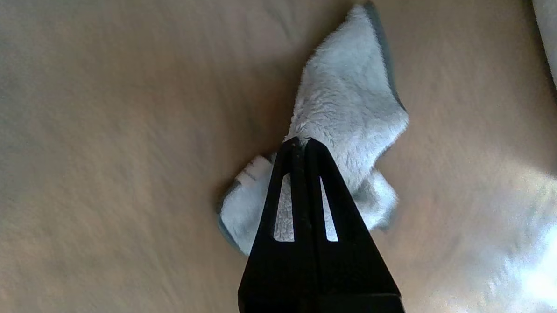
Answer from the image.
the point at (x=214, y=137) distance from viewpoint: 178 millimeters
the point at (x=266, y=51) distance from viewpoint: 172 millimeters
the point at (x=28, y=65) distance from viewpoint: 138 millimeters
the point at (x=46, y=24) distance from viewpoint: 134 millimeters
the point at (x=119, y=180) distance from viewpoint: 162 millimeters
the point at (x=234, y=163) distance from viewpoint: 192 millimeters
